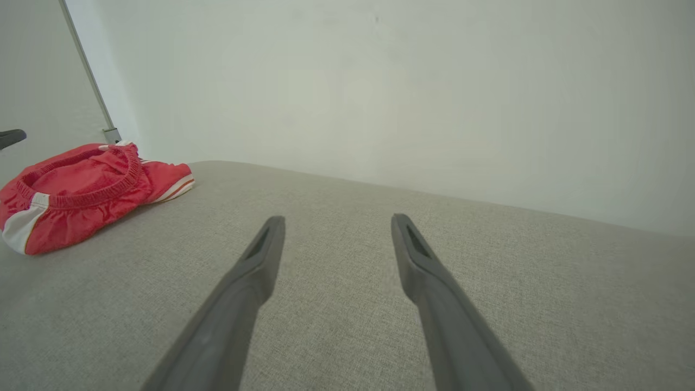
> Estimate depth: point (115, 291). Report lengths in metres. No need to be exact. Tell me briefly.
From the lens, point (115, 291) is about 0.24 m away.
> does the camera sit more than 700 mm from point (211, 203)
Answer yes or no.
no
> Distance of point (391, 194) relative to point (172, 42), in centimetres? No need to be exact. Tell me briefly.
Between point (172, 42) and point (391, 194), the distance is 80 cm.
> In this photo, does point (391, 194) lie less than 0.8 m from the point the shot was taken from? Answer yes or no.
yes
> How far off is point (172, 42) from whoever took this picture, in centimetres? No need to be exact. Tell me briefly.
Point (172, 42) is at a depth of 73 cm.
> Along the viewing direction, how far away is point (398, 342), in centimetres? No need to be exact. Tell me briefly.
The distance from the camera to point (398, 342) is 18 cm.
